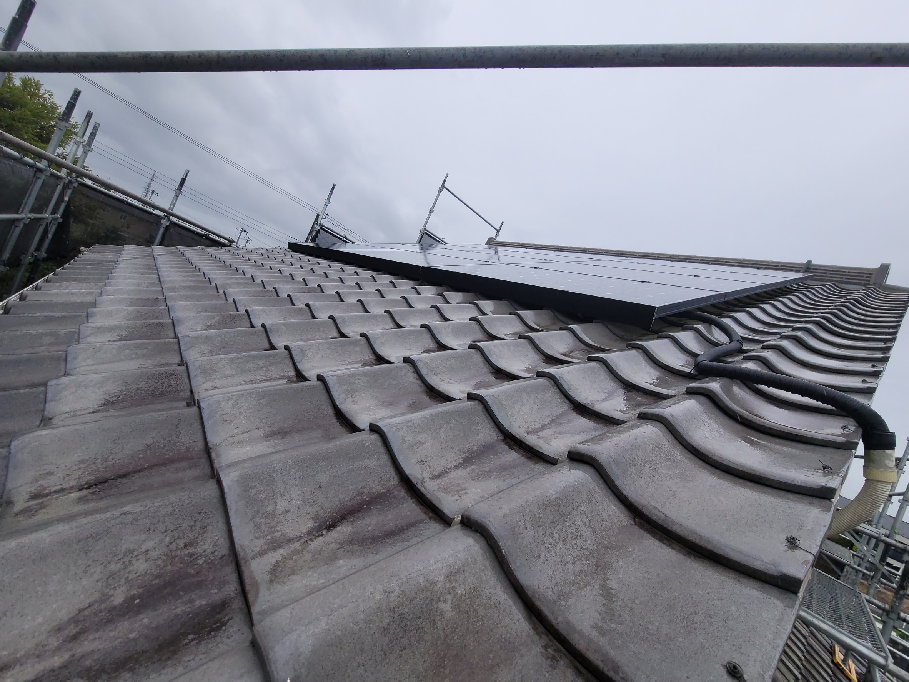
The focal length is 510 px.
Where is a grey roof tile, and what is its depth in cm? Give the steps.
Pixel: (709, 505)
Opposite edges: (583, 443), (814, 557)
Apparent size = √((814 − 583)² + (557 − 443)²) = 258 px
Physical size ≈ 28.0 cm
Distance from the camera = focal length × physical size ÷ apparent size = 510 × 28.0 ÷ 258 = 55.3 cm
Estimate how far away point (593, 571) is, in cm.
48.3
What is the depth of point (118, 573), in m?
0.48
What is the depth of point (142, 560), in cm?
48.6
